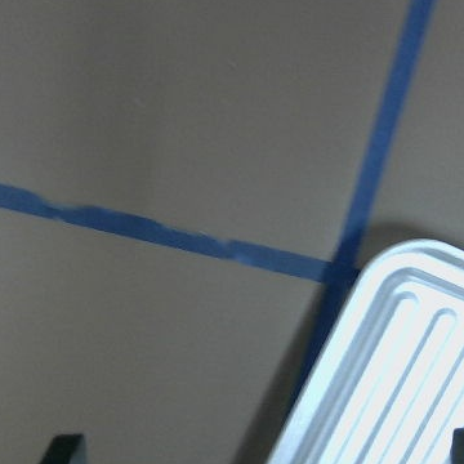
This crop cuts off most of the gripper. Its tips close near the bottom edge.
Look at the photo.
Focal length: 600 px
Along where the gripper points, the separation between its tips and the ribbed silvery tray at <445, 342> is 4 inches.
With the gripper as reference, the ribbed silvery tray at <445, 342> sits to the right.
